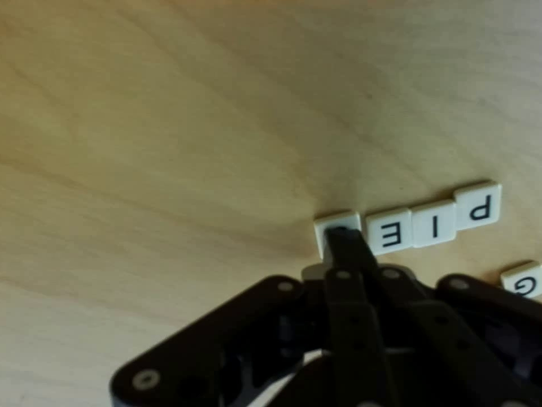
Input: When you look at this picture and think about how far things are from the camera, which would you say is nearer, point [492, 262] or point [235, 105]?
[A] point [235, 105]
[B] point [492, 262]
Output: A
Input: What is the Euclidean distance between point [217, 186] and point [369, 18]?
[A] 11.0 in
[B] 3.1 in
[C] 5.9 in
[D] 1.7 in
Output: B
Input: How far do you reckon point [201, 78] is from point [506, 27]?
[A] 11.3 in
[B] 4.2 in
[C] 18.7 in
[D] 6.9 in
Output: B
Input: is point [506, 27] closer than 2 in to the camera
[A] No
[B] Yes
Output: A
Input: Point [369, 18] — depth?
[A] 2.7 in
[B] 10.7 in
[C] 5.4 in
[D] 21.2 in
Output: C
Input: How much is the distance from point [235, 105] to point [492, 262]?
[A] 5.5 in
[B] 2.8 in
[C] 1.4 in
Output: A
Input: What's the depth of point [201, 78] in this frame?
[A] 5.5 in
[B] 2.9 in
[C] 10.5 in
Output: A
